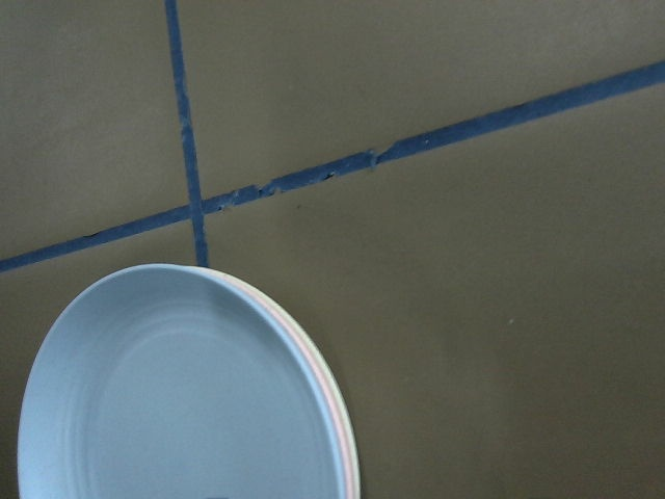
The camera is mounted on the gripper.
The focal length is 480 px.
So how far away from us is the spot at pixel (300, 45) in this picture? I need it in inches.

12 inches

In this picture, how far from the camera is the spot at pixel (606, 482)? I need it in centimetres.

22 centimetres

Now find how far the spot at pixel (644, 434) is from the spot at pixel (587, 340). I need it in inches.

2 inches

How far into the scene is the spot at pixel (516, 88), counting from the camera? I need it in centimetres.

25 centimetres

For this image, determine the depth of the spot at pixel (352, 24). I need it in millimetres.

288 millimetres

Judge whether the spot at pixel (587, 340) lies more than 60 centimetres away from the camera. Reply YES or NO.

NO

